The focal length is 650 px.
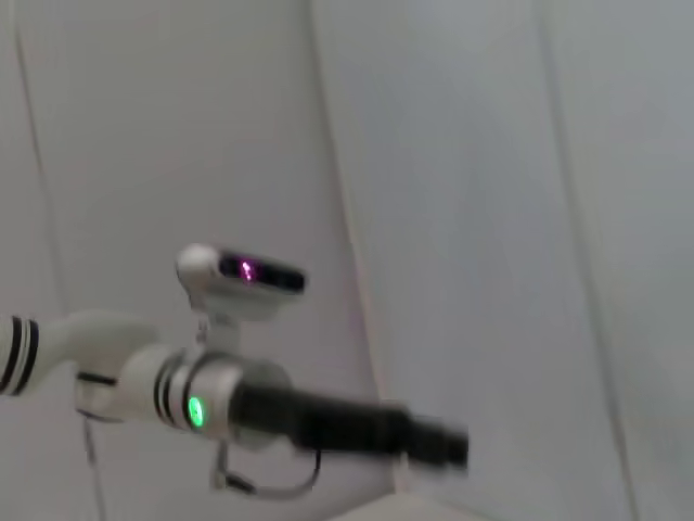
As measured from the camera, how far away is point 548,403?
0.667 meters

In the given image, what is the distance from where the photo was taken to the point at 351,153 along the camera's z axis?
34.12 inches

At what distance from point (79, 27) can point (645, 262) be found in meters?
0.624

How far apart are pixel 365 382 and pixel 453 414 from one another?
0.165 metres

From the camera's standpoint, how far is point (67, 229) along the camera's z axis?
725 millimetres

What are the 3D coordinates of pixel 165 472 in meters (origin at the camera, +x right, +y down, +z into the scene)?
(-0.226, 0.251, 0.790)

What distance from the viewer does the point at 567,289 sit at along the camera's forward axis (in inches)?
24.75

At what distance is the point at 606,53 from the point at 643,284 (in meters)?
0.196

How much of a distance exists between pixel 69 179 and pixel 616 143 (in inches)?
21.94

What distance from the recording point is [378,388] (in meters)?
0.922

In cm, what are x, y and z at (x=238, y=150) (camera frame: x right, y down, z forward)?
(-14.5, -13.9, 81.8)

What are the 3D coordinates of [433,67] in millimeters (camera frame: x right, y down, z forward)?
(88, -216, 733)

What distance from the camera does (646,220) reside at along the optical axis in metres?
0.550

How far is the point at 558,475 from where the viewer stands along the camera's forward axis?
26.23 inches

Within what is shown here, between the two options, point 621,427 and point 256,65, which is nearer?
point 621,427

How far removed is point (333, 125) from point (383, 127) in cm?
9.1

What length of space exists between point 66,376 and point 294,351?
276 mm

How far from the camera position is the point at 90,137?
73.2 centimetres

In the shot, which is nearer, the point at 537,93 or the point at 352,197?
the point at 537,93

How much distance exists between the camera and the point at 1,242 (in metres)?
0.694

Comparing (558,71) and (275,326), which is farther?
(275,326)
